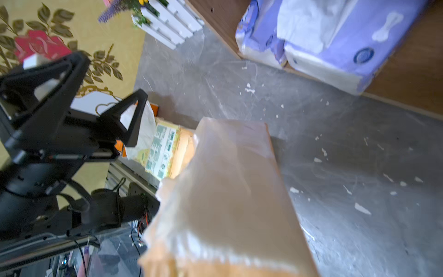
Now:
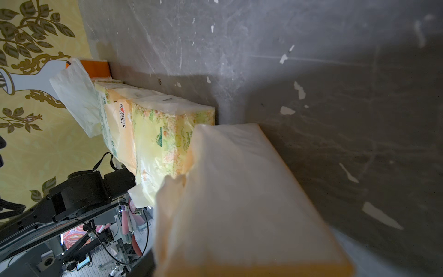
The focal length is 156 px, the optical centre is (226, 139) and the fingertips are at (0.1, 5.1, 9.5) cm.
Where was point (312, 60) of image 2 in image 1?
[332, 142]
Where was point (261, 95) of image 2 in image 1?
[303, 151]
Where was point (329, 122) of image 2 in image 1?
[338, 167]
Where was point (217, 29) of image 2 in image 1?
[280, 117]
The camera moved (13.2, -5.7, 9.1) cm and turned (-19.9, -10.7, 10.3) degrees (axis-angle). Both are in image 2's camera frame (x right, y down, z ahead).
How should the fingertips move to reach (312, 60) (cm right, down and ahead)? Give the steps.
In image 1: (332, 142)
Lens distortion: small
Without the rotation = (332, 142) rotated by (19.9, 10.7, -10.3) degrees = (387, 53)
Disparity in x = 387 - 312 = 75 px
Pixels from centre = 387 - 226 = 161 px
Depth = (focal length * move right - pixels from centre * move ahead) / disparity = (156 * 13.2 - 161 * 9.1) / 75 = (2059.2 - 1465.1) / 75 = 594.1 / 75 = 7.9 cm
Right of the camera ≈ 4.4 cm
Down from the camera ≈ -3.7 cm
Offset = (right, down, depth) - fingertips = (4.4, -3.7, 7.9) - (0.1, 5.1, 9.5) = (4.3, -8.8, -1.6) cm
Between the fingers? no
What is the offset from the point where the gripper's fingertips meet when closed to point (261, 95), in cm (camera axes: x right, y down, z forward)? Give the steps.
In image 1: (303, 151)
Lens distortion: small
Without the rotation = (303, 151) rotated by (19.9, 10.7, -10.3) degrees = (345, 74)
Disparity in x = 345 - 261 = 84 px
Pixels from centre = 345 - 226 = 119 px
Depth = (focal length * move right - pixels from centre * move ahead) / disparity = (156 * 13.2 - 119 * 9.1) / 84 = (2059.2 - 1082.9) / 84 = 976.3 / 84 = 11.6 cm
Right of the camera ≈ 2.7 cm
Down from the camera ≈ -3.0 cm
Offset = (right, down, depth) - fingertips = (2.7, -3.0, 11.6) - (0.1, 5.1, 9.5) = (2.6, -8.1, 2.1) cm
Between the fingers? no
